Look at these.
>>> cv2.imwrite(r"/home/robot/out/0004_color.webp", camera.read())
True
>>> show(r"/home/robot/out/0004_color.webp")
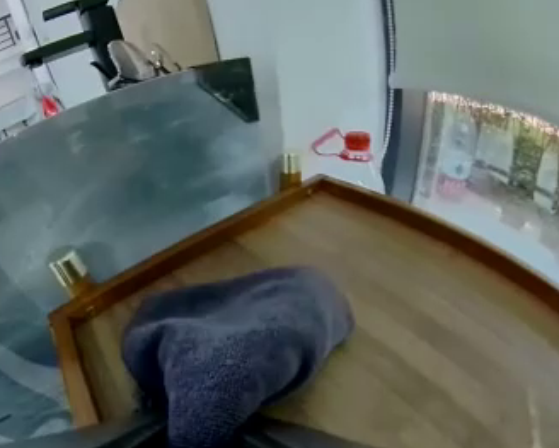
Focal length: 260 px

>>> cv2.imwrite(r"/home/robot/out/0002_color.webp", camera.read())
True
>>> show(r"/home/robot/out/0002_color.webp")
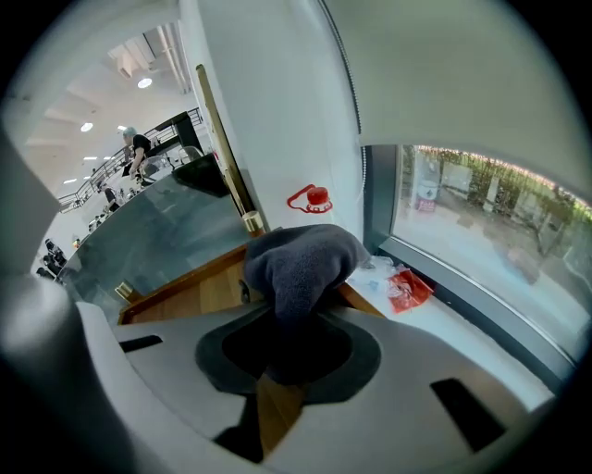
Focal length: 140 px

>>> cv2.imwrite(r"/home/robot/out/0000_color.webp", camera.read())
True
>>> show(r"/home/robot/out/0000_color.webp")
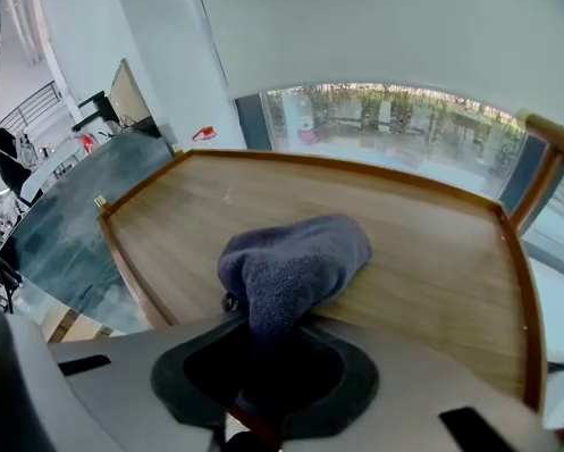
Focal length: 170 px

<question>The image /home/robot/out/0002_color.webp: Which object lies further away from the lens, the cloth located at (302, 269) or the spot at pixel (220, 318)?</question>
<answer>cloth located at (302, 269)</answer>
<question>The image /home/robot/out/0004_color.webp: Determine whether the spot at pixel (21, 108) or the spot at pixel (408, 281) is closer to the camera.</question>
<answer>spot at pixel (408, 281)</answer>
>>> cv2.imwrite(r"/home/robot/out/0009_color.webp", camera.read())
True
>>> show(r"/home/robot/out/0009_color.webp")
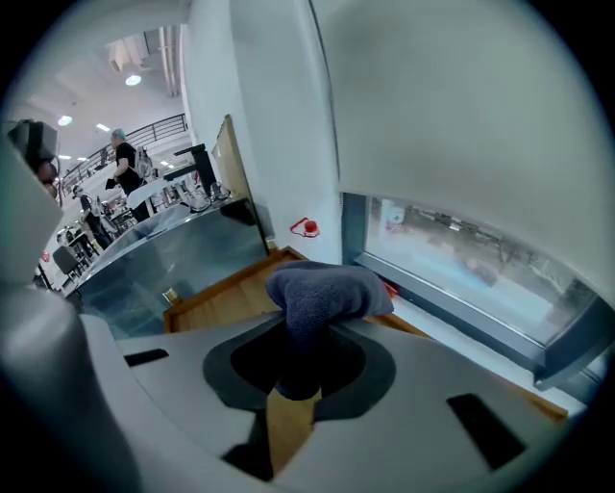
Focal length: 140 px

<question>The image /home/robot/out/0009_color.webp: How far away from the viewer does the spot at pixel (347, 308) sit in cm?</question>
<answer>9.1</answer>
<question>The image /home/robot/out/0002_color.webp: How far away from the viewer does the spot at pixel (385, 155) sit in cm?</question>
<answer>26.8</answer>
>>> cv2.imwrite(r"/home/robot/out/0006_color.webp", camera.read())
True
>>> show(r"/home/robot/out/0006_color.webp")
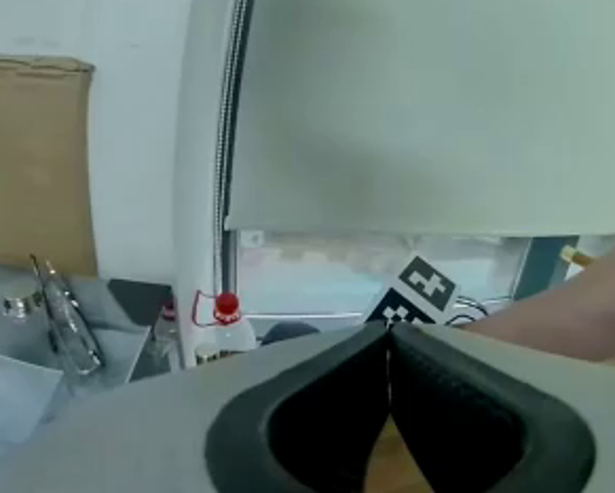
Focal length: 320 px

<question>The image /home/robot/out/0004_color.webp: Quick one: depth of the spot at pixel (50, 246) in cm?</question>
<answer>15.5</answer>
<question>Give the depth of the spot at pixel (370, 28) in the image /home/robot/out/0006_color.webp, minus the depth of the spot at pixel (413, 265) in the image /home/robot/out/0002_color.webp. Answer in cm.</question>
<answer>10.8</answer>
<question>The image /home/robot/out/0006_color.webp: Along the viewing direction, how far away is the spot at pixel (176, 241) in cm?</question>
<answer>35.2</answer>
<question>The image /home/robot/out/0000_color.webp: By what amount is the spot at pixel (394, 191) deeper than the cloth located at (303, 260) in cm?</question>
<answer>9.9</answer>
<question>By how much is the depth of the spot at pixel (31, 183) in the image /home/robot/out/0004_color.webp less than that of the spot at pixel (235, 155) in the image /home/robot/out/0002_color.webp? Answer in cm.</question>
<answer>8.7</answer>
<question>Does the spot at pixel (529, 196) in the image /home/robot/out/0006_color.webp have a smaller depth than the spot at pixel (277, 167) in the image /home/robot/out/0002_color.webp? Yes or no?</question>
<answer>no</answer>
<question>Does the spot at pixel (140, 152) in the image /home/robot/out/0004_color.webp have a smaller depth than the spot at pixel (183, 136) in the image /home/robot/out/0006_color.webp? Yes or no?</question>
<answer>yes</answer>
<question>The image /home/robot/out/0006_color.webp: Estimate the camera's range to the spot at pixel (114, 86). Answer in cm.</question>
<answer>27.0</answer>
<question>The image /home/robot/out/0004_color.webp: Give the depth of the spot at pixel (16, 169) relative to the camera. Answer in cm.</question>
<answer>12.6</answer>
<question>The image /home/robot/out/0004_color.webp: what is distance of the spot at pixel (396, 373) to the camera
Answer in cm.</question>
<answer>12.5</answer>
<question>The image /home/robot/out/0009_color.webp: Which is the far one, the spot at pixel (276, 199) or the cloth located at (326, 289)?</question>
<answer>spot at pixel (276, 199)</answer>
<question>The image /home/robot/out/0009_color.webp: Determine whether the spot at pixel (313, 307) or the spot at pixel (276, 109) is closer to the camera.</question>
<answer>spot at pixel (313, 307)</answer>
